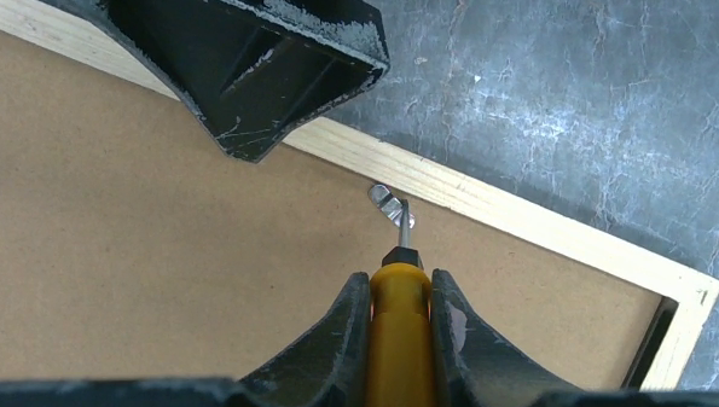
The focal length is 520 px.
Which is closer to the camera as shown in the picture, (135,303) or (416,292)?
(416,292)

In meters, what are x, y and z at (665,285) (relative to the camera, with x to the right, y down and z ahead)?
(0.126, 0.034, 0.202)

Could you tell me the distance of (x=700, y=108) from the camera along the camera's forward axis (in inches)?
8.39

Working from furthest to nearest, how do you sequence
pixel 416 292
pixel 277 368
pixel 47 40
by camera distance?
pixel 47 40
pixel 416 292
pixel 277 368

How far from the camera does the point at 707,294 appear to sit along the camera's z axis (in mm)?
202

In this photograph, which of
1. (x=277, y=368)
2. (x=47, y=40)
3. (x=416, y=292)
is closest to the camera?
(x=277, y=368)

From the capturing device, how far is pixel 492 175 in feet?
0.717

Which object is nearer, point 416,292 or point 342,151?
point 416,292

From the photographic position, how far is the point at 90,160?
213 millimetres

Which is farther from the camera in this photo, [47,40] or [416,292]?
[47,40]

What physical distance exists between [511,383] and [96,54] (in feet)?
0.629

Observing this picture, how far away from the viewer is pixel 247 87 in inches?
5.91

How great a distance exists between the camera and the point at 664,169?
0.709ft

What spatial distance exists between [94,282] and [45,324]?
27 mm

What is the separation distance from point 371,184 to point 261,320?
7.2 centimetres

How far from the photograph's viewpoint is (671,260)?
0.201 m

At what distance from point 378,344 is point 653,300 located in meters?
0.174

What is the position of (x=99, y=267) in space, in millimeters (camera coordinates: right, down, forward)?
(-103, 26, 217)

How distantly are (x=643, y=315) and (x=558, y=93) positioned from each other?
0.337 feet

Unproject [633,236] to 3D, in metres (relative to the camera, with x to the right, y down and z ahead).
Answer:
(0.121, 0.014, 0.220)

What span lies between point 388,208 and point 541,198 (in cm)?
6.7

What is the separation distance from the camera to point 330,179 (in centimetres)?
21.1

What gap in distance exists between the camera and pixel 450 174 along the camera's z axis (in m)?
0.206
